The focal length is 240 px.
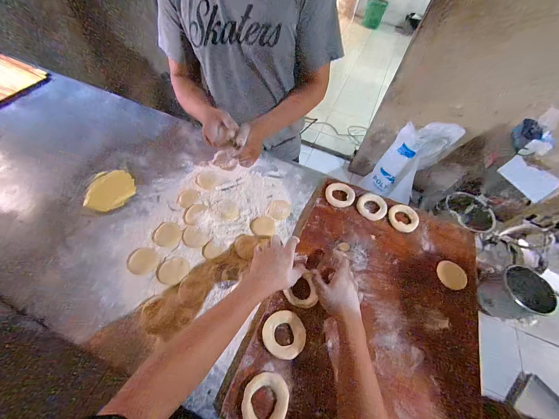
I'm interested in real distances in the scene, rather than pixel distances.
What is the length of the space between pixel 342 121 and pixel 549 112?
1.499 meters

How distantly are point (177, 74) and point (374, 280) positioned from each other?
839mm

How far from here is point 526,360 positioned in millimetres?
1454

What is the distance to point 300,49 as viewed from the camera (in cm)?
64.3

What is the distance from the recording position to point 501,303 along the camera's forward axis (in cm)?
154.5

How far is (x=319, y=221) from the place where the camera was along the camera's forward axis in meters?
0.643

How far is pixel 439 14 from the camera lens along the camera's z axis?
1.322 metres

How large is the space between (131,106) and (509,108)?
1.871 metres

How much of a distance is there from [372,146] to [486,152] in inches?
28.06

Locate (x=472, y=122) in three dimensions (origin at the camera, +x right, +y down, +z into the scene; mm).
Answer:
(1188, -537, 1457)

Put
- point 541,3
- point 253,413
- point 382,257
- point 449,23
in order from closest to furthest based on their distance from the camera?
point 253,413 < point 382,257 < point 541,3 < point 449,23

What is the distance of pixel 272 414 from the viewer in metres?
0.399

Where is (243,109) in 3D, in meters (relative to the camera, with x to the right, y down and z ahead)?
(-0.107, -0.301, 0.710)

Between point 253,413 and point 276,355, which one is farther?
point 276,355

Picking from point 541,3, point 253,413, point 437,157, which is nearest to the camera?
point 253,413

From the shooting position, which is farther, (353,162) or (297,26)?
(353,162)

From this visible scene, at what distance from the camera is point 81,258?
0.547 meters

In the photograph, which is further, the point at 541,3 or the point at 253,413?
the point at 541,3

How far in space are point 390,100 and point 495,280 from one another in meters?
1.363

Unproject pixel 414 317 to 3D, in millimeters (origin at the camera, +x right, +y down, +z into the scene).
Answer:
(296, 236, 519)

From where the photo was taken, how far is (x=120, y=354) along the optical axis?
0.422 m

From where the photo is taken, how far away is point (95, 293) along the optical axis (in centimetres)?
50.5

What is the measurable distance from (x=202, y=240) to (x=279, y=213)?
218 mm
